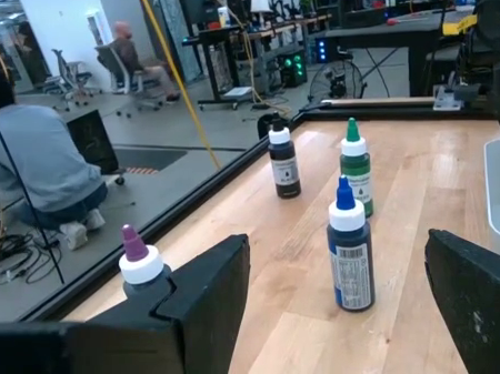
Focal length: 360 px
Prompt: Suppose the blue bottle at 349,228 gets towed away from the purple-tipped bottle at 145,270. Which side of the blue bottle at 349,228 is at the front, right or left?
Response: right

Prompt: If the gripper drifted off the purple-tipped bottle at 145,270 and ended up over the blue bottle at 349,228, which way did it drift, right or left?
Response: right

